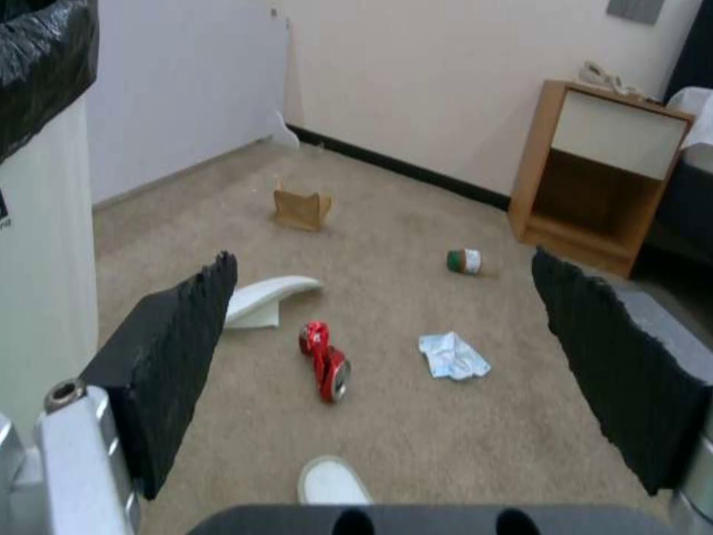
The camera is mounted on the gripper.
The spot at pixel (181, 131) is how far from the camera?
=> 110.5 centimetres
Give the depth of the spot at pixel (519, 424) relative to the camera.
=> 64.3 centimetres
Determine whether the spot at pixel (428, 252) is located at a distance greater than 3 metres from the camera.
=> no
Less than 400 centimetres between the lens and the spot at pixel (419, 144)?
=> yes
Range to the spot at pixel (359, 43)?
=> 161.6 centimetres
